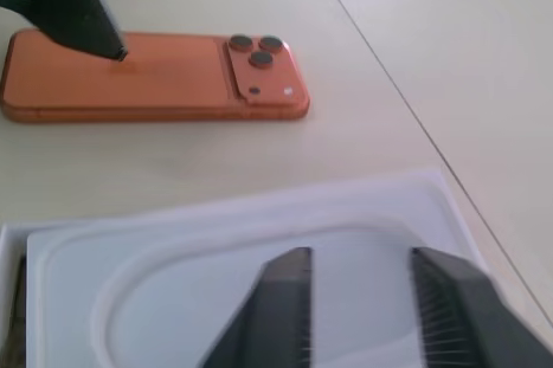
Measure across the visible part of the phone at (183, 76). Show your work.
Physical span ≈ 16.4 cm
Endpoints: (2, 76), (300, 76)
Span in pixels = 300 − 2 = 298 px
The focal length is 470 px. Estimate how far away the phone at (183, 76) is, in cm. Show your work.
Distance from the camera = focal length × physical span ÷ span in pixels = 470 × 16.4 ÷ 298 = 25.9 cm
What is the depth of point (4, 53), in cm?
27.3
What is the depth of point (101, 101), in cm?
24.8
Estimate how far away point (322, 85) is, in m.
0.32
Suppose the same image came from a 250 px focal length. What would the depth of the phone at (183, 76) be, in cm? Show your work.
Distance from the camera = focal length × physical span ÷ span in pixels = 250 × 16.4 ÷ 298 = 13.8 cm
